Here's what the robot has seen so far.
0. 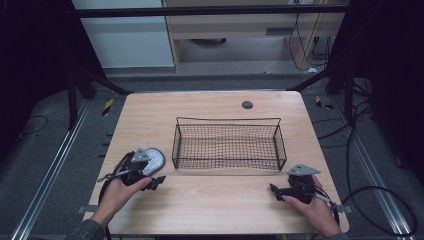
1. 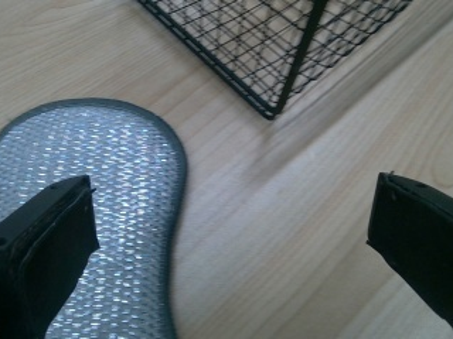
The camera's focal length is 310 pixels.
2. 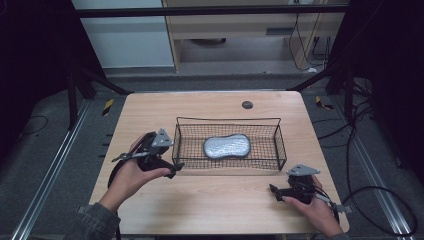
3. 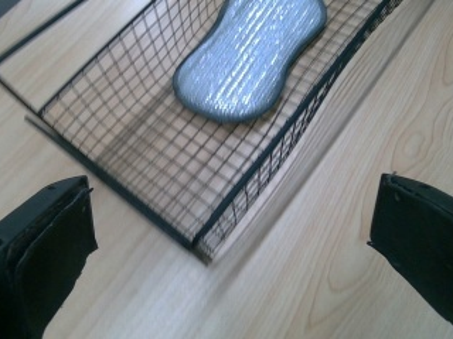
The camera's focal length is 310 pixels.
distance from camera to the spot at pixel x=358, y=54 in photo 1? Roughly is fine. 19 centimetres.
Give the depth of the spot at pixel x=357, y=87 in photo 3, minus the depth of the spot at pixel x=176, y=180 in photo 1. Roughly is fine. 13 centimetres.
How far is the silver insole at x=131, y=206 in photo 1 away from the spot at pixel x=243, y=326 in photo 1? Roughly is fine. 7 centimetres.
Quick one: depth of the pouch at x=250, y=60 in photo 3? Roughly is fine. 28 centimetres.
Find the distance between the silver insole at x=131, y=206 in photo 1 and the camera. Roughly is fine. 13 centimetres.
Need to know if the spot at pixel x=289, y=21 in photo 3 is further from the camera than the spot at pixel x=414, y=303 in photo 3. Yes.
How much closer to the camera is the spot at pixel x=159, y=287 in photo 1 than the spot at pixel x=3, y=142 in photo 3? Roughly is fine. 17 centimetres.
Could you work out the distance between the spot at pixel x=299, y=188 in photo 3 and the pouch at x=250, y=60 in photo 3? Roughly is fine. 12 centimetres.
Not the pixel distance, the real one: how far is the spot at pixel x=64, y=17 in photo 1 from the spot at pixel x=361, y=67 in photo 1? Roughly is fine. 19 centimetres.
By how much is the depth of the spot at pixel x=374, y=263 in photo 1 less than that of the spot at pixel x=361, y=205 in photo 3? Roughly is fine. 9 centimetres.
